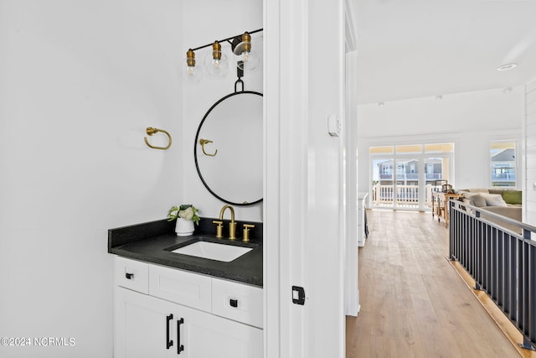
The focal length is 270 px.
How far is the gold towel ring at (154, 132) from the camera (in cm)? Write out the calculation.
Edge pixels: (143, 139), (172, 139)
True size ≈ 17.9 cm
Size in pixels = 172 − 143 = 29 px
Depth = focal length × true size ÷ size in pixels = 270 × 17.9 ÷ 29 = 166.7 cm
